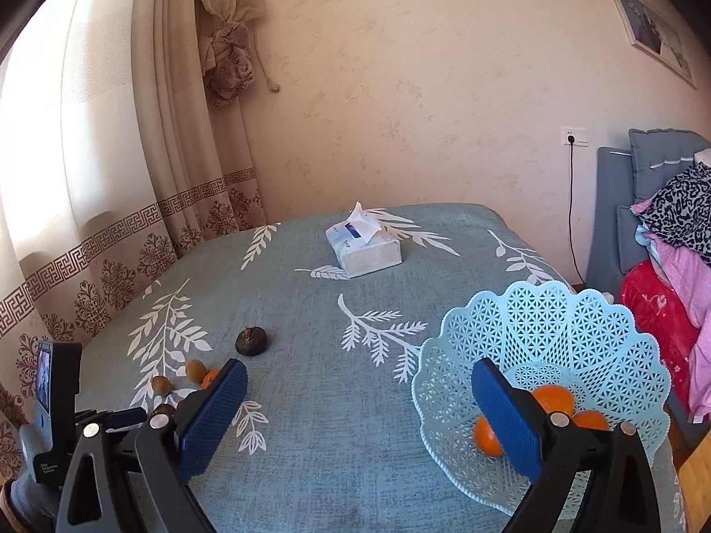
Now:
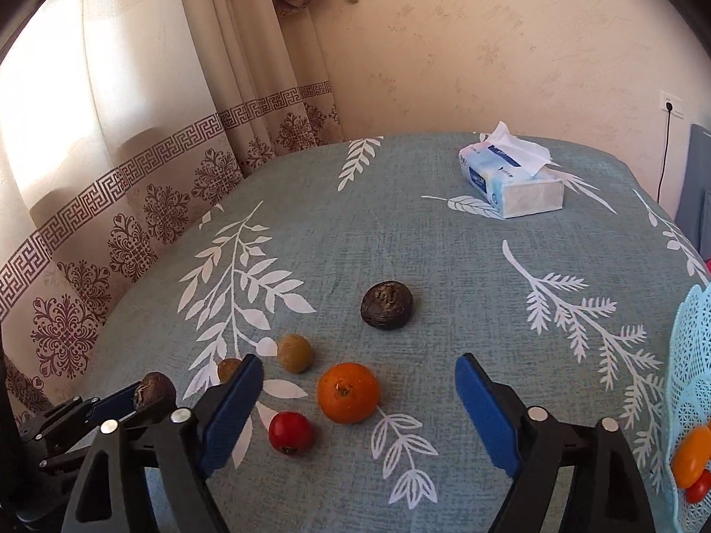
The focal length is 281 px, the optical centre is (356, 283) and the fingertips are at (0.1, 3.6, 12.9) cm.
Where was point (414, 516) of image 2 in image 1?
[252, 459]
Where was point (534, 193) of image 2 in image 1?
[370, 255]
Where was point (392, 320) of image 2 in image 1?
[252, 348]
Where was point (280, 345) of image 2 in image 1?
[186, 365]
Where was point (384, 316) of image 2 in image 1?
[246, 346]
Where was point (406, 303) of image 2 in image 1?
[259, 338]
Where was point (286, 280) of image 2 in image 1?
[197, 332]
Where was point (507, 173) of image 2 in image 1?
[347, 244]
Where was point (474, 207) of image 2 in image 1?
[329, 273]
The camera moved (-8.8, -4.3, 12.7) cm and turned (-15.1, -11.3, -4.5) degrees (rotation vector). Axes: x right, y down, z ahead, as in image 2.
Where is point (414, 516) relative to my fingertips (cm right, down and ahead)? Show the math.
Match in image 1: (252, 459)
Lens distortion: too large to triangulate
Depth by eye ≈ 11.3 cm
Right of the camera ≈ 3.2 cm
Down from the camera ≈ 12.9 cm
Offset = (right, down, depth) − fingertips = (3.2, 12.9, 11.3) − (0.1, 3.6, 12.9) = (3.1, 9.3, -1.6) cm
If I closed now, would that point be between the fingertips? no
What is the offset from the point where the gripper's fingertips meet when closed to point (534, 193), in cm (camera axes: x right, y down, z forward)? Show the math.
Match in image 1: (370, 255)
Lens distortion: too large to triangulate
Depth by eye ≈ 25.1 cm
Right of the camera ≈ 19.4 cm
Down from the camera ≈ -9.9 cm
Offset = (right, down, depth) − fingertips = (19.4, -9.9, 25.1) − (0.1, 3.6, 12.9) = (19.3, -13.5, 12.2) cm
If I closed now, would that point be between the fingertips? no
